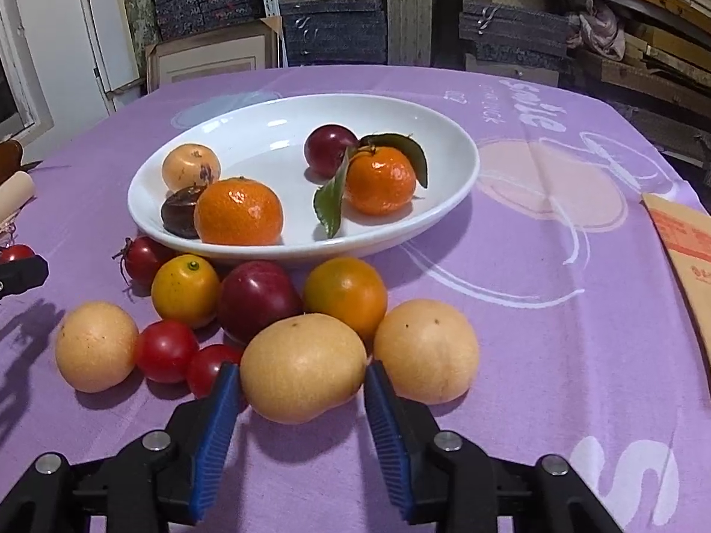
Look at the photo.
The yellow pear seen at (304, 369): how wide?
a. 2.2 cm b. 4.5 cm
b

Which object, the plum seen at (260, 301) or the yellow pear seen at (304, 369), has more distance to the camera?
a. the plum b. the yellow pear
a

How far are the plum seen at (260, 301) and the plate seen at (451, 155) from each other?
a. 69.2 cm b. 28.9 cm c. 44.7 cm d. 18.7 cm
d

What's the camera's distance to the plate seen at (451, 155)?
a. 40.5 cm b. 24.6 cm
b

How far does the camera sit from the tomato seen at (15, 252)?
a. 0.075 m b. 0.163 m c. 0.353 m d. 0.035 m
b

